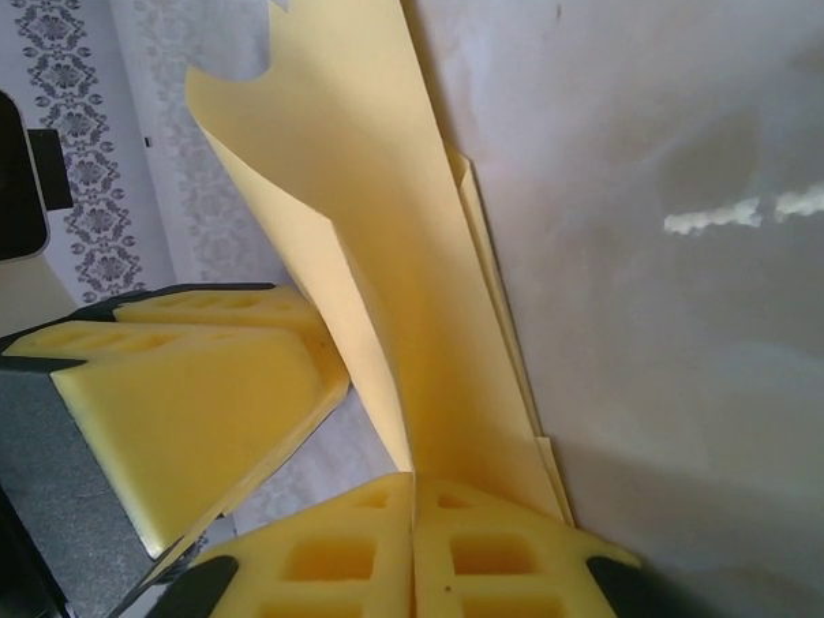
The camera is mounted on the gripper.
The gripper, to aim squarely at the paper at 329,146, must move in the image up.
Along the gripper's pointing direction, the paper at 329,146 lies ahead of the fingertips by 3 centimetres.
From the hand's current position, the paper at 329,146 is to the left.
